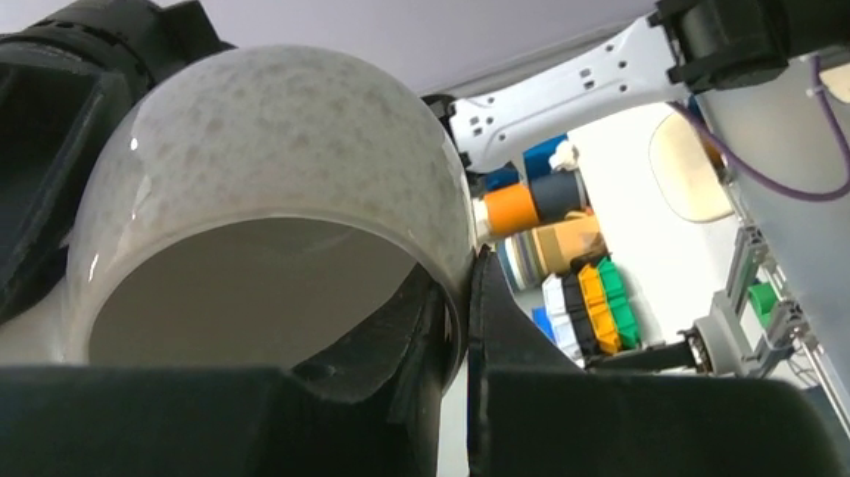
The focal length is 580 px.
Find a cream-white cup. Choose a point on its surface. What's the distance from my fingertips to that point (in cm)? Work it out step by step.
Where the fingertips would meet: pixel (459, 254), depth ≈ 14.9 cm
Cream-white cup: pixel (274, 189), depth ≈ 10.1 cm
Ahead = object depth − fingertip depth = 10.1 − 14.9 = -4.8 cm
Right of the fingertips ≈ -3.1 cm
Down from the fingertips ≈ -1.7 cm
Straight-line distance = √(ahead² + right² + down²) = √((-4.8)² + (-3.1)² + (-1.7)²) = 6.0 cm
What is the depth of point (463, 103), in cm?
51.0
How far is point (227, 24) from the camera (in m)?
0.71
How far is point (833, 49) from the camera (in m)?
0.48
